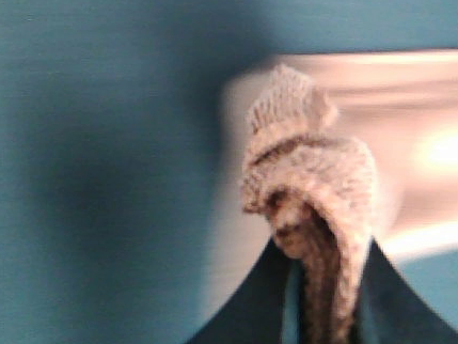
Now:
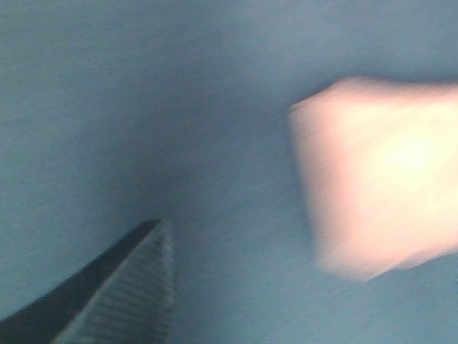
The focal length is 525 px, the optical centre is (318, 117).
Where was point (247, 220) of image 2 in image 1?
[176, 246]
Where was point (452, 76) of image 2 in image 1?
[454, 42]
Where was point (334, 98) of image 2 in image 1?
[300, 72]
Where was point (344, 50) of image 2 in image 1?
[314, 4]
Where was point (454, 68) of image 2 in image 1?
[457, 32]
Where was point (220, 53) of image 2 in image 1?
[133, 4]
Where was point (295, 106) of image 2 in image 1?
[245, 83]
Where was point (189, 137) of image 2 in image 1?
[86, 130]
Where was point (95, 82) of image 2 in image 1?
out of view
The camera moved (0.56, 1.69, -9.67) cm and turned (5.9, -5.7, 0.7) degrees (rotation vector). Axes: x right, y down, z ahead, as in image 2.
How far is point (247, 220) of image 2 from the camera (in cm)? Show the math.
Same point in image 1: (176, 246)
Lens distortion: small
Corrected for the turn = (176, 246) rotated by (-5.9, 5.7, -0.7) degrees = (229, 303)
Disparity in y = 303 - 220 = 83 px
Pixels from centre = 303 - 117 = 186 px
Depth = (focal length * move down - pixels from centre * move ahead) / disparity = (525 * 1.69 - 186 * (-9.67)) / 83 = (887.25 - (-1798.62)) / 83 = 2685.87 / 83 = 32.4 cm
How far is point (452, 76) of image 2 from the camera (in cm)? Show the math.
Same point in image 1: (454, 42)
Lens distortion: small
Corrected for the turn = (454, 42) rotated by (-5.9, 5.7, -0.7) degrees = (509, 93)
Disparity in x = 509 - 452 = 57 px
Pixels from centre = 509 - 318 = 191 px
Depth = (focal length * move right - pixels from centre * move ahead) / disparity = (525 * 0.56 - 191 * (-9.67)) / 57 = (294 - (-1846.97)) / 57 = 2140.97 / 57 = 37.6 cm
